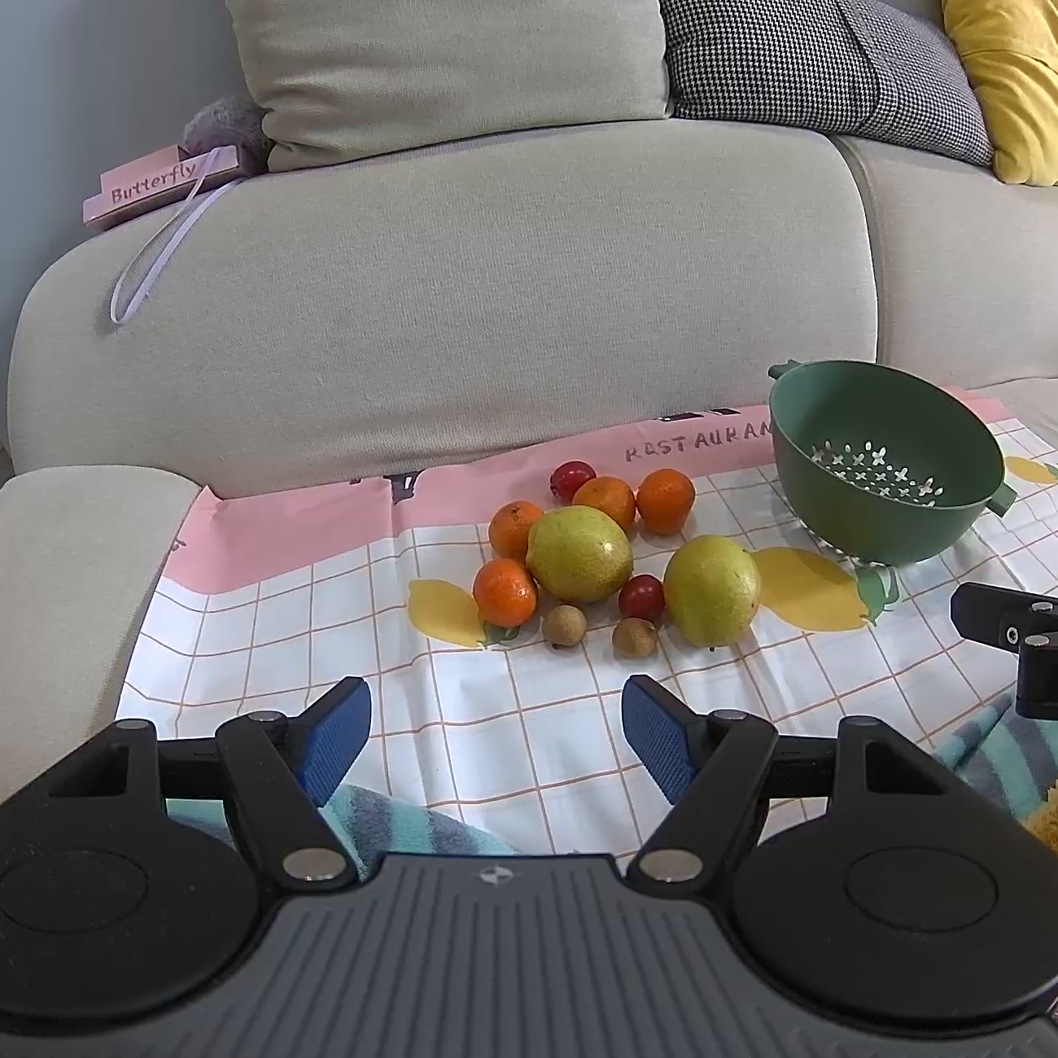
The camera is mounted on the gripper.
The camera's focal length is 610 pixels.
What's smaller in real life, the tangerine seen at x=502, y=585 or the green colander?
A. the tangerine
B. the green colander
A
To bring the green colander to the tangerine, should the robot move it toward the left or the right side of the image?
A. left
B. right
A
